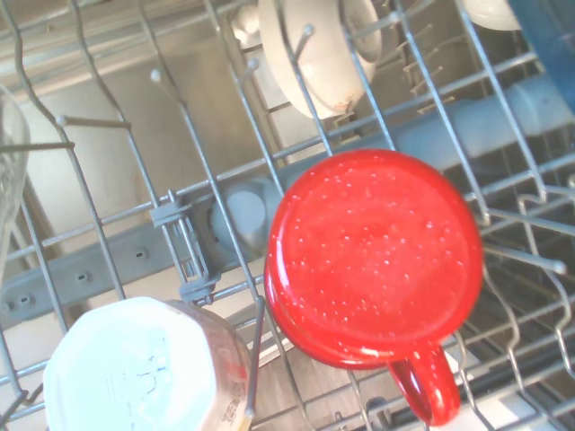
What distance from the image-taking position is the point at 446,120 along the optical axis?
0.938 ft

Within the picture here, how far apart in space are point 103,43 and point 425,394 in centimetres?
49.1

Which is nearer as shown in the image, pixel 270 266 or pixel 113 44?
pixel 270 266

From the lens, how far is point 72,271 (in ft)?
1.022

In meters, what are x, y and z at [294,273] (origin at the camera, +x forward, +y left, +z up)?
(0.192, 0.000, -0.020)

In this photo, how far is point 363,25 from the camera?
1.671ft

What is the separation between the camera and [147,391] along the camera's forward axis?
0.187 metres

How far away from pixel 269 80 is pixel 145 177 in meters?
0.355

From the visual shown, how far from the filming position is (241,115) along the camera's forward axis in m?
0.624

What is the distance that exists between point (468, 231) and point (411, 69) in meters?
0.510

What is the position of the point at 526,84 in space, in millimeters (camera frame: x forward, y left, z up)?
(296, -126, 73)

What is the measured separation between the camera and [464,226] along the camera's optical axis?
0.194 metres

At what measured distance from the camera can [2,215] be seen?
0.218 metres

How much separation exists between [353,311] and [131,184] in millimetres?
445

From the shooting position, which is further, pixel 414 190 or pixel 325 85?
pixel 325 85

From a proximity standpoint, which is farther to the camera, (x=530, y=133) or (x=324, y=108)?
(x=324, y=108)

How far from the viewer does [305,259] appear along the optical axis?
0.193 m
